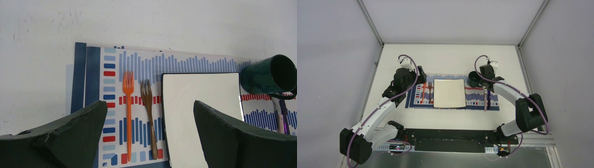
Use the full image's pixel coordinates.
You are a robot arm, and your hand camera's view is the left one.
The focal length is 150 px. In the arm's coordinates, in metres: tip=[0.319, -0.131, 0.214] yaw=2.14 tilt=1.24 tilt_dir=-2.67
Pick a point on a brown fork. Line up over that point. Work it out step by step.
Brown fork: at (150, 116)
Spot straight below the gripper: (124, 122)
Gap right in the picture ~ 0.053 m
Gap up in the picture ~ 0.016 m
Picture right, in the arm's axes = (cos(yaw), sin(yaw)) = (cos(2.14), sin(2.14)) = (-0.539, 0.842)
Picture up, in the arm's axes = (-sin(yaw), cos(yaw)) = (-0.842, -0.539)
Move = gap right * picture right + gap up * picture up = 0.053 * (-0.539, 0.842) + 0.016 * (-0.842, -0.539) = (-0.042, 0.036) m
New position = tip + move = (0.319, -0.131) + (-0.042, 0.036) = (0.277, -0.095) m
Length of the move = sqrt((-0.042)**2 + 0.036**2) = 0.055 m
Lined up already (within 0.02 m)? 0.055 >= 0.02, so no
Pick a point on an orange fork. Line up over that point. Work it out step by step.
Orange fork: at (128, 111)
Spot straight below the gripper: (124, 122)
Gap right in the picture ~ 0.005 m
Gap up in the picture ~ 0.022 m
Picture right, in the arm's axes = (cos(yaw), sin(yaw)) = (cos(2.14), sin(2.14)) = (-0.539, 0.842)
Picture up, in the arm's axes = (-sin(yaw), cos(yaw)) = (-0.842, -0.539)
Move = gap right * picture right + gap up * picture up = 0.005 * (-0.539, 0.842) + 0.022 * (-0.842, -0.539) = (-0.021, -0.008) m
New position = tip + move = (0.319, -0.131) + (-0.021, -0.008) = (0.298, -0.139) m
Length of the move = sqrt((-0.021)**2 + (-0.008)**2) = 0.022 m
Lined up already (within 0.02 m)? 0.022 >= 0.02, so no
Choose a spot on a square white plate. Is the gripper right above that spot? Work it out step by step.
Square white plate: at (200, 87)
Spot straight below the gripper: (124, 122)
Gap right in the picture ~ 0.172 m
Gap up in the picture ~ 0.087 m
Picture right, in the arm's axes = (cos(yaw), sin(yaw)) = (cos(2.14), sin(2.14)) = (-0.539, 0.842)
Picture up, in the arm's axes = (-sin(yaw), cos(yaw)) = (-0.842, -0.539)
Move = gap right * picture right + gap up * picture up = 0.172 * (-0.539, 0.842) + 0.087 * (-0.842, -0.539) = (-0.166, 0.098) m
New position = tip + move = (0.319, -0.131) + (-0.166, 0.098) = (0.153, -0.033) m
Length of the move = sqrt((-0.166)**2 + 0.098**2) = 0.193 m
Lined up (within 0.02 m)? 0.193 >= 0.02, so no
